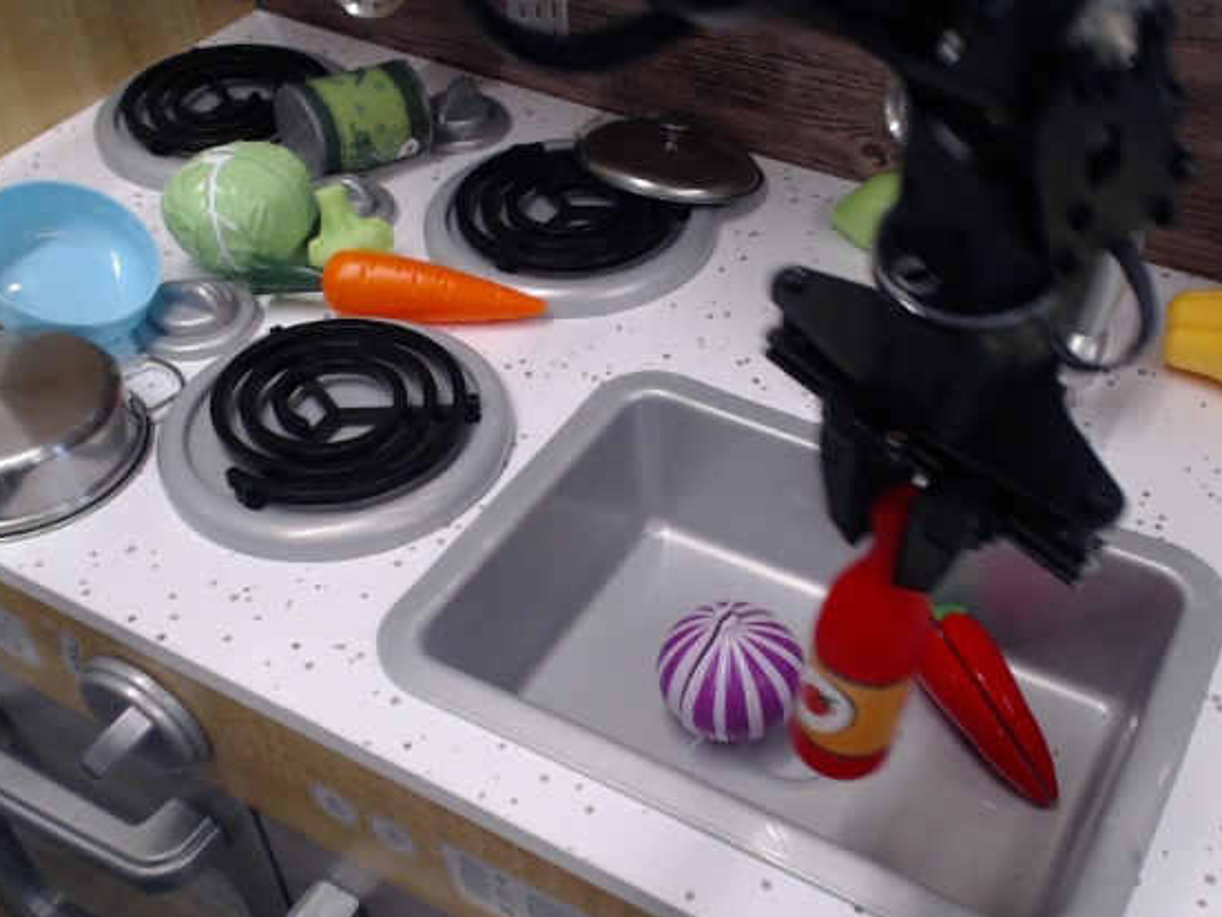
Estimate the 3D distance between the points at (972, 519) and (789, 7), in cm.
15.8
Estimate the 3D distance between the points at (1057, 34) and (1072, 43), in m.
0.005
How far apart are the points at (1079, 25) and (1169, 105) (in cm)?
4.9
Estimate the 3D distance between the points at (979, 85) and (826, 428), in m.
0.133
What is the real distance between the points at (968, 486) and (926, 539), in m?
0.023
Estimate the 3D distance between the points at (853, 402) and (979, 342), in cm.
5.7
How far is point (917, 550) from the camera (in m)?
0.344
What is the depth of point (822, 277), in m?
0.335
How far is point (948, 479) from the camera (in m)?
0.324
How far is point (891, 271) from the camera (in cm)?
27.6
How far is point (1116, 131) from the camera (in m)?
0.233
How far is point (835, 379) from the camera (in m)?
0.336
